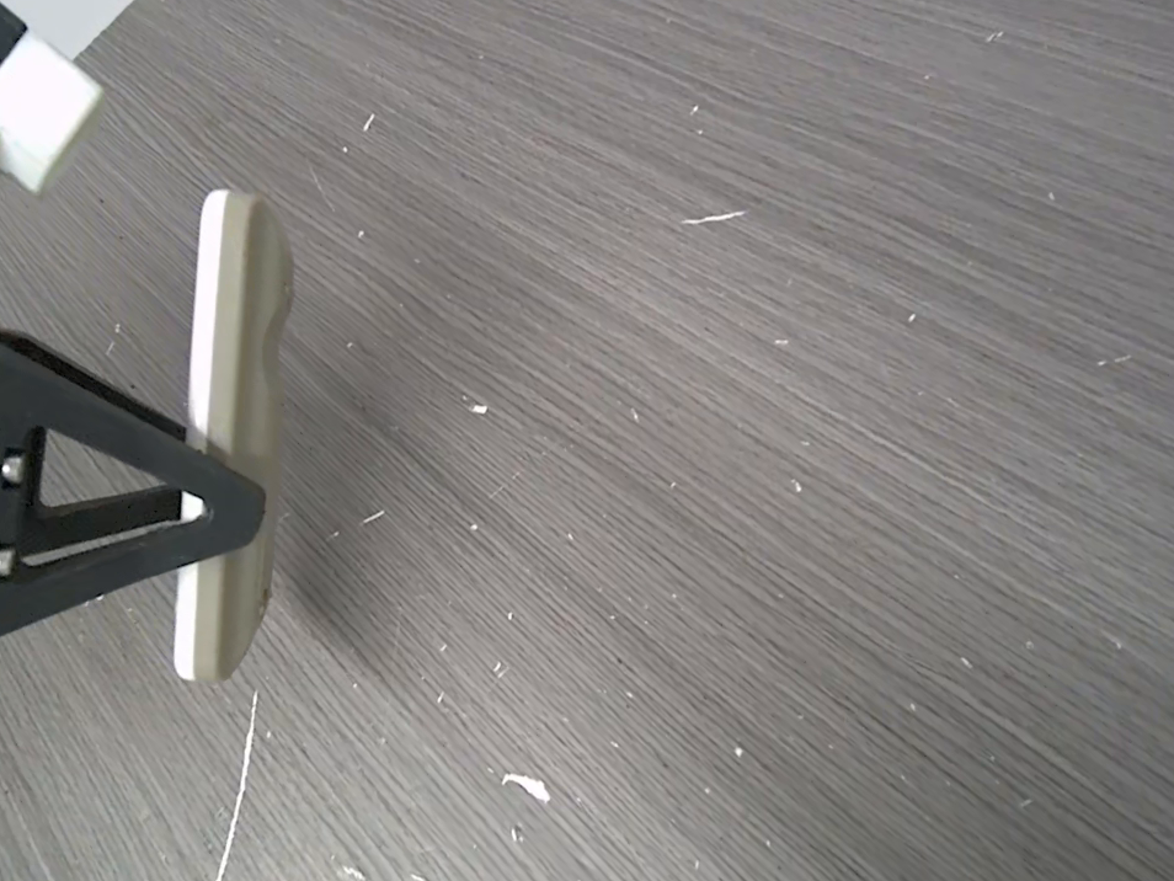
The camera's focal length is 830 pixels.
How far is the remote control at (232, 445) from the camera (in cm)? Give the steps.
True size ≈ 13.0 cm
Opposite edges: (218, 680), (249, 194)
Size in the image = sqrt((249 - 218)^2 + (680 - 194)^2) = 487 px
Distance from the camera = focal length * true size / size in the image = 830 * 13.0 / 487 = 22.2 cm
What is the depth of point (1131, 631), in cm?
22.8
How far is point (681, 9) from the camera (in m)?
0.38
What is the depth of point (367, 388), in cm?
34.9
